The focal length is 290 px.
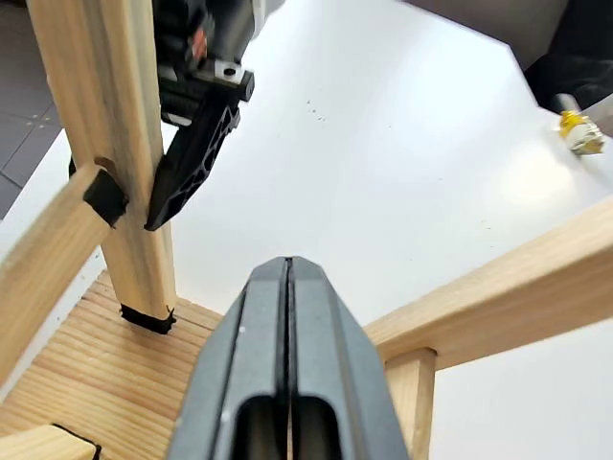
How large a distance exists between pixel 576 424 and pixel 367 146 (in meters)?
0.41

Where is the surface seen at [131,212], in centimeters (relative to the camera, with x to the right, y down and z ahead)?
(-9.0, -1.9, 15.7)

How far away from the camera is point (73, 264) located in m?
0.13

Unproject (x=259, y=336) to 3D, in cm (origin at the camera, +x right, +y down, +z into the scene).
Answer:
(-0.9, 2.0, 6.4)

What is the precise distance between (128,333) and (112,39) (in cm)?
20.6

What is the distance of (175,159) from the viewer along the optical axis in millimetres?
153

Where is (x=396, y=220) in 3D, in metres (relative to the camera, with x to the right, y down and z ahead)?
(0.125, -0.034, 0.376)

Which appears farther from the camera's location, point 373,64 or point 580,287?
point 373,64

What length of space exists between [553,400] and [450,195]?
0.28m

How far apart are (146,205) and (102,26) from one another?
0.08 m

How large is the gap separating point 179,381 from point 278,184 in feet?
0.76

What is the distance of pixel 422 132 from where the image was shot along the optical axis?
488 millimetres

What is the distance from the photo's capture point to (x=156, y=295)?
0.682ft

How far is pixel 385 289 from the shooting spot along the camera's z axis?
32.2 centimetres

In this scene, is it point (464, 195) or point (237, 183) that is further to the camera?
point (464, 195)

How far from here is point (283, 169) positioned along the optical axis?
0.37 m

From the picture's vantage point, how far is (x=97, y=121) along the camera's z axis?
126mm

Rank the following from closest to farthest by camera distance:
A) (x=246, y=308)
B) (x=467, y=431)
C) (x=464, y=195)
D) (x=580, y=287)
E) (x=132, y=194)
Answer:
(x=246, y=308) < (x=580, y=287) < (x=132, y=194) < (x=467, y=431) < (x=464, y=195)

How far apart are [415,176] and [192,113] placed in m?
0.35

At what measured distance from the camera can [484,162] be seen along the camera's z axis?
1.622 feet

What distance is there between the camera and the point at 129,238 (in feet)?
0.57

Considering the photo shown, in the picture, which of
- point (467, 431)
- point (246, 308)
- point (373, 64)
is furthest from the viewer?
point (373, 64)

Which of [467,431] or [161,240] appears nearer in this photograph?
[161,240]
